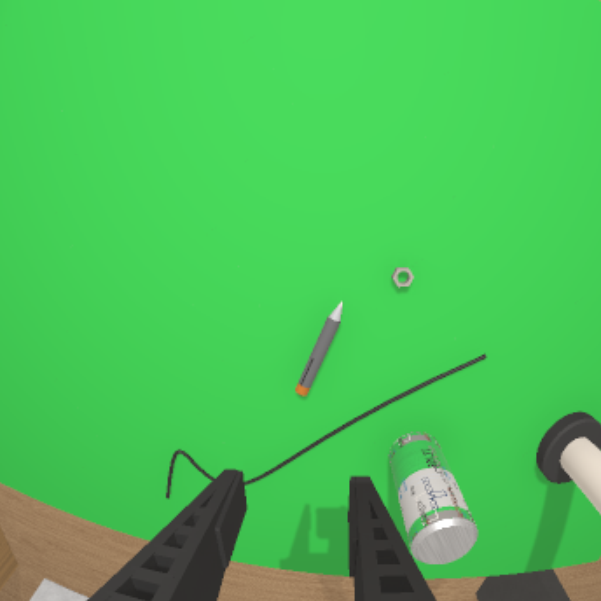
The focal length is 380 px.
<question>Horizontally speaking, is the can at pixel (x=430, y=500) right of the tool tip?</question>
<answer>yes</answer>
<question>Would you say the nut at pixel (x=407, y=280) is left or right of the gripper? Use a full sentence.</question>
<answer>Relative to the gripper, the nut at pixel (x=407, y=280) is on the right.</answer>
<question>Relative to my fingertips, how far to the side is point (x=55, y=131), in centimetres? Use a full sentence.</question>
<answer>The lateral offset of point (x=55, y=131) from the gripper fingertips is 27.8 cm left.</answer>
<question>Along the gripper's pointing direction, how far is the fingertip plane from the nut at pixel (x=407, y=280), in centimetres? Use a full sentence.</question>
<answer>Along where the gripper points, the separation between its tips and the nut at pixel (x=407, y=280) is 24.0 cm.</answer>
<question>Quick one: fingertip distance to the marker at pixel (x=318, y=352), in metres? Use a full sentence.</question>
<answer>The marker at pixel (x=318, y=352) sits 0.235 m from the gripper's fingertips.</answer>
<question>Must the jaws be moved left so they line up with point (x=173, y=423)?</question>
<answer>yes</answer>
